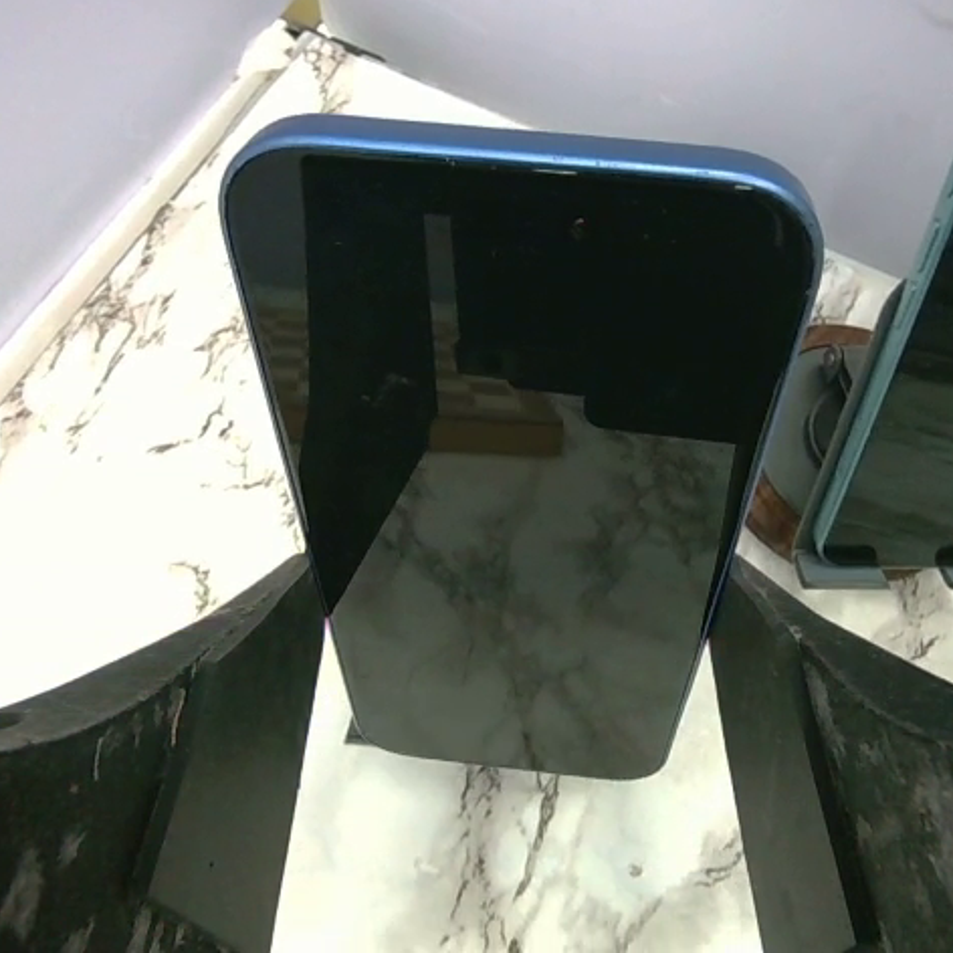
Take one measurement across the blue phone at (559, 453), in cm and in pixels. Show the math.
Real size ≈ 6.8 cm
Edge pixels: (276, 429), (755, 471)
Size in pixels = √((755 − 276)² + (471 − 429)²) = 481 px
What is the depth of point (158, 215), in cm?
29.8
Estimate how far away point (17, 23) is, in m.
0.236
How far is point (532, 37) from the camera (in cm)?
33.2
